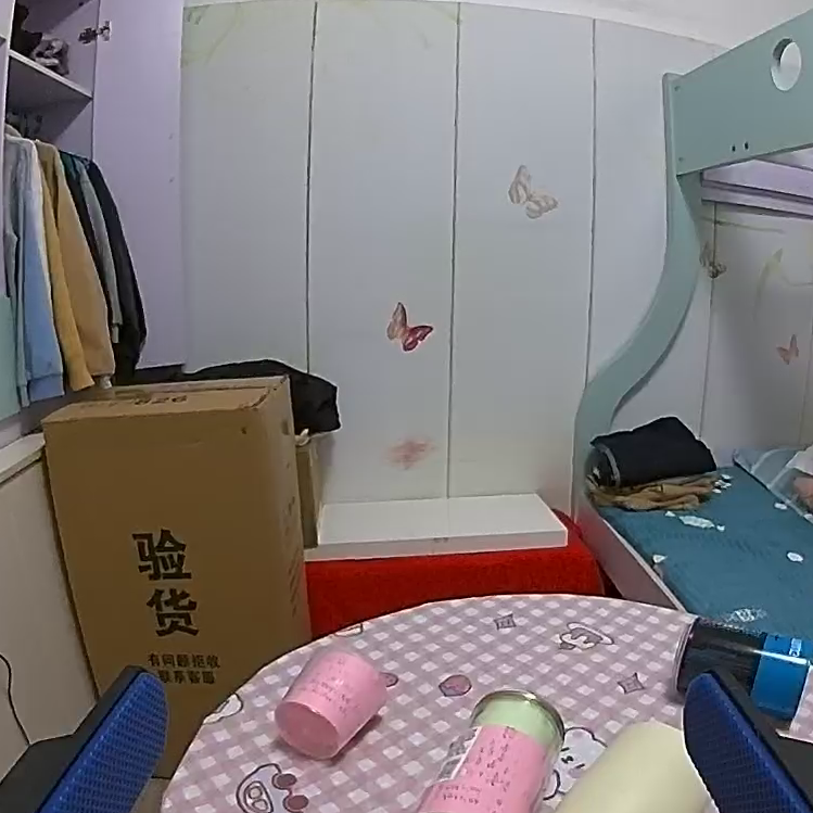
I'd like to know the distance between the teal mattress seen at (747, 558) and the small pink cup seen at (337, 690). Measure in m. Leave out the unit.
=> 1.245
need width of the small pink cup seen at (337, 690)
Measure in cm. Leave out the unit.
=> 6.2
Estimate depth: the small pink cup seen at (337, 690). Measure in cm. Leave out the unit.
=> 47.0
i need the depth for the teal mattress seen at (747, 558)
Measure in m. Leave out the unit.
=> 1.416
